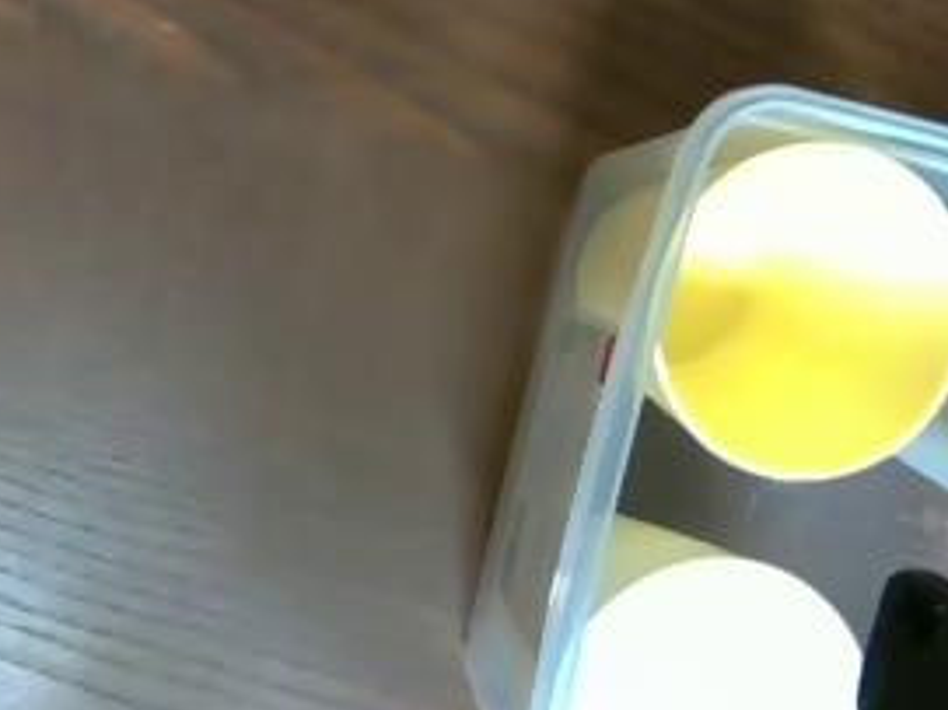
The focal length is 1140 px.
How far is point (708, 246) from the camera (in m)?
0.334
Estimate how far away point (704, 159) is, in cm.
24.8
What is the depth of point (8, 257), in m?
0.317
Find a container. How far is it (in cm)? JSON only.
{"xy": [876, 522], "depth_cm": 35.2}
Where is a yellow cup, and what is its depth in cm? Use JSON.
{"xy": [813, 334], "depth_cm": 30.3}
